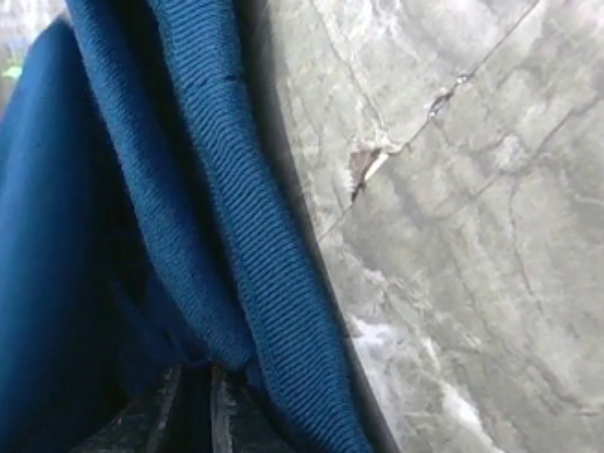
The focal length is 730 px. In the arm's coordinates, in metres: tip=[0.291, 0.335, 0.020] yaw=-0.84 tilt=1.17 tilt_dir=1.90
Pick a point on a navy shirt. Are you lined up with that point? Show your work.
Navy shirt: pixel (174, 129)
Where the gripper would land if lowered vertically: (199, 380)
Gap right in the image ≈ -0.004 m
Gap up in the image ≈ 0.052 m
Image right, in the arm's axes = (cos(yaw), sin(yaw)) = (cos(-0.84), sin(-0.84)) = (0.667, -0.745)
Image up, in the arm's axes = (-sin(yaw), cos(yaw)) = (0.745, 0.667)
Move = gap right * image right + gap up * image up = -0.004 * (0.667, -0.745) + 0.052 * (0.745, 0.667) = (0.036, 0.038) m
Target = tip + move = (0.291, 0.335) + (0.036, 0.038) = (0.327, 0.373) m
Distance to move = sqrt(0.036^2 + 0.038^2) = 0.052 m
Lined up (within 0.02 m)? 0.052 >= 0.02, so no
